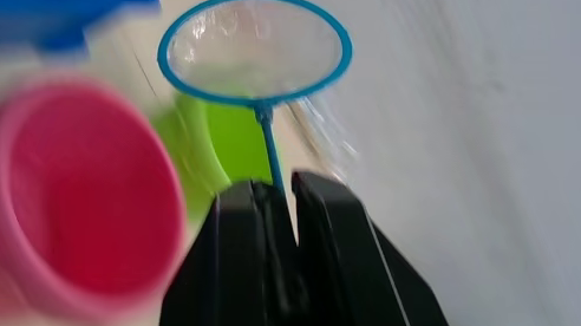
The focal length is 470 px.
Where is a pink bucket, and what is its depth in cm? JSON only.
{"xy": [57, 221], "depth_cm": 26.9}
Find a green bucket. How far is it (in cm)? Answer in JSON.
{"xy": [202, 158], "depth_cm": 30.9}
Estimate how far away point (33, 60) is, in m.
0.343
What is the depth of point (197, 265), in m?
0.068
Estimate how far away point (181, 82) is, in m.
0.184
